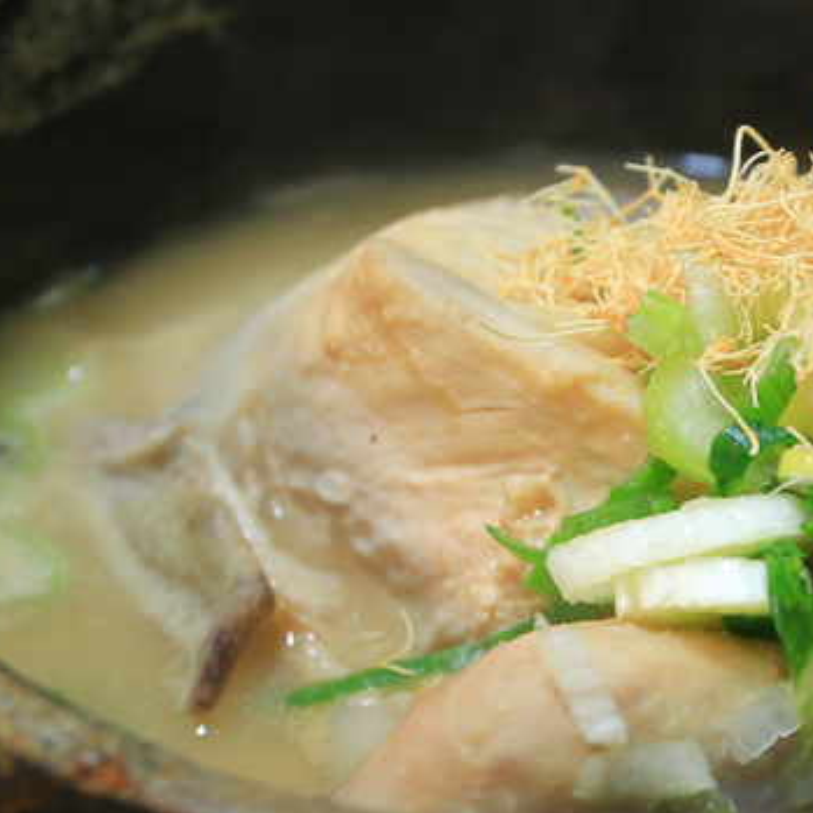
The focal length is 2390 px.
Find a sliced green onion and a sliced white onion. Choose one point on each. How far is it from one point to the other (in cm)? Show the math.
Sliced green onion: at (404, 669), depth ≈ 25.6 cm
Sliced white onion: at (669, 541), depth ≈ 23.3 cm
Difference in the image plane ≈ 3.1 cm
Depth difference = 25.6 - 23.3 = 2.3 cm
Distance = √(difference in the image plane² + depth difference²) = √(3.1² + 2.3²) = 3.9 cm
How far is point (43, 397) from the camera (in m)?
0.311
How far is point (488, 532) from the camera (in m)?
0.255
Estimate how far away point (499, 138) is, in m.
0.351
